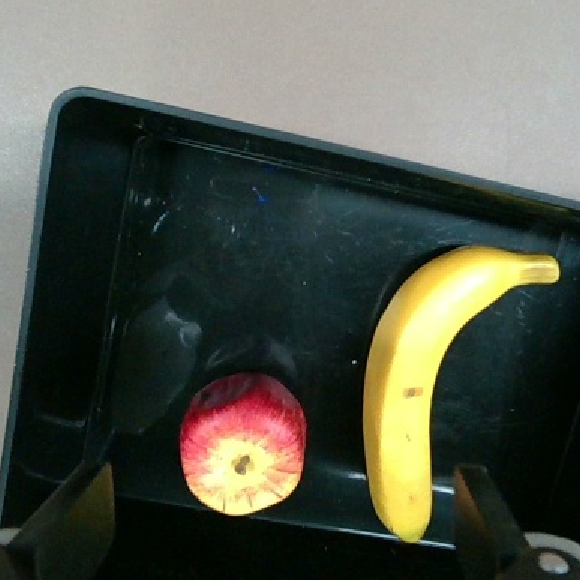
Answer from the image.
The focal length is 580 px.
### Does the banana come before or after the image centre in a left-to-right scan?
after

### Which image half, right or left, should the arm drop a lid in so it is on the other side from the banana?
left

